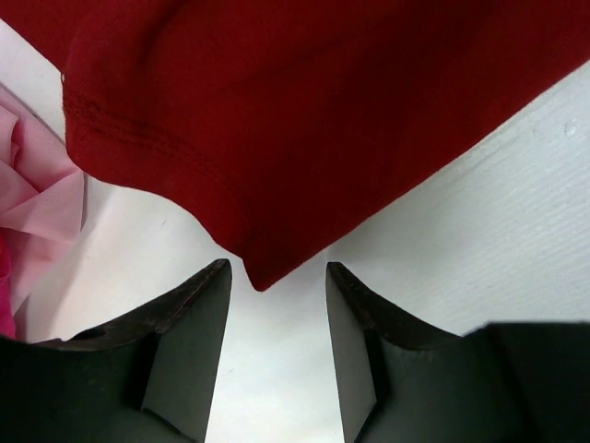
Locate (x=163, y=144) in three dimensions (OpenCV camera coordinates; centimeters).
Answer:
(-4.2, -2.8, 11.9)

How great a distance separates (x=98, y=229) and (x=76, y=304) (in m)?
0.067

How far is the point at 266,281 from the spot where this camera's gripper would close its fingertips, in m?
0.007

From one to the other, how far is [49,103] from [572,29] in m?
0.178

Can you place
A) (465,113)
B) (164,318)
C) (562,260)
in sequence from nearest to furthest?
1. (164,318)
2. (465,113)
3. (562,260)

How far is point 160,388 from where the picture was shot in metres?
0.071

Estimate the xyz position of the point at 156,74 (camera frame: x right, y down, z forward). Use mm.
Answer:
(-38, -44, 102)

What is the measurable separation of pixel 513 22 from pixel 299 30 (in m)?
0.057

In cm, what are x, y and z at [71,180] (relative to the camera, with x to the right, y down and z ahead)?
(-9.3, -2.0, 15.1)

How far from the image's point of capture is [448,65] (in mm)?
102

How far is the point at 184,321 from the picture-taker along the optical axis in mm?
88

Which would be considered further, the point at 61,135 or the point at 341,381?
the point at 61,135

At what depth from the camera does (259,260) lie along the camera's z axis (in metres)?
0.146

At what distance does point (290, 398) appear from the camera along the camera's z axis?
0.218 meters

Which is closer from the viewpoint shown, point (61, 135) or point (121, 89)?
point (121, 89)

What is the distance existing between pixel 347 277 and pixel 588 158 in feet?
0.281

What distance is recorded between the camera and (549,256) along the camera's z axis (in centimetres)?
13.4

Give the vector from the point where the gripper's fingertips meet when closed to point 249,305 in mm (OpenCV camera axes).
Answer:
(-16, 23, 33)

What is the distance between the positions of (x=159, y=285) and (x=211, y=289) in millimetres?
82

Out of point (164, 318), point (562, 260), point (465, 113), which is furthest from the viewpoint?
point (562, 260)

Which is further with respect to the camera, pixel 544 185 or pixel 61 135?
pixel 61 135

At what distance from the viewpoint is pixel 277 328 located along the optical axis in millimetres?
186

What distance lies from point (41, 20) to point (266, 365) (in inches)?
7.32

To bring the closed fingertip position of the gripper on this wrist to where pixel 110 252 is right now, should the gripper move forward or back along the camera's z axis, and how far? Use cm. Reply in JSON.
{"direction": "forward", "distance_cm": 3.3}

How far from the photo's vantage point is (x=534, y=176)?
12.0cm

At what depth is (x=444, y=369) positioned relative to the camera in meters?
0.048

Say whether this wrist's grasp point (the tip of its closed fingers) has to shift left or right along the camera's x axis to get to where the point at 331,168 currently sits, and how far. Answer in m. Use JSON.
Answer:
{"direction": "right", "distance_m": 0.019}
